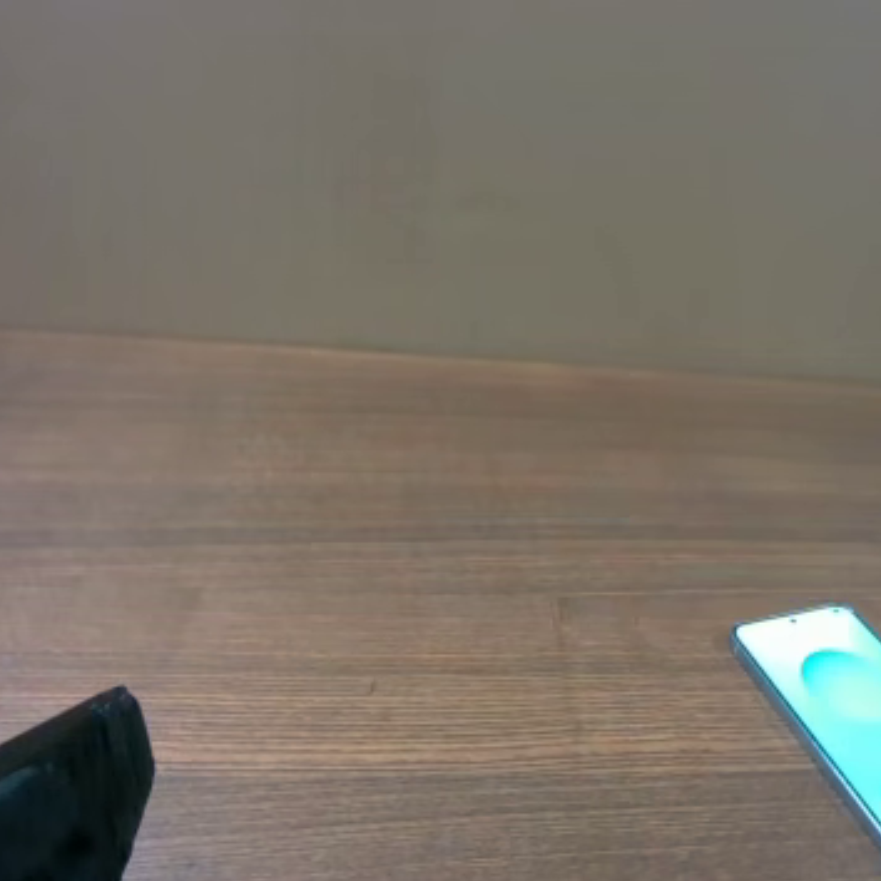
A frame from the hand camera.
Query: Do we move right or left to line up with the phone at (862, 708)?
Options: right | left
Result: right
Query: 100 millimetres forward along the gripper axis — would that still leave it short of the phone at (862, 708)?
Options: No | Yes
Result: Yes
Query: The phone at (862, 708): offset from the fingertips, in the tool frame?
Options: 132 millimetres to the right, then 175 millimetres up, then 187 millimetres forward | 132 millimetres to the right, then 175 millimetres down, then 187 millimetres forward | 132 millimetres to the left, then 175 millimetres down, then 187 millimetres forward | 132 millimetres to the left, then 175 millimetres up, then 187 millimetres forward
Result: 132 millimetres to the right, then 175 millimetres down, then 187 millimetres forward
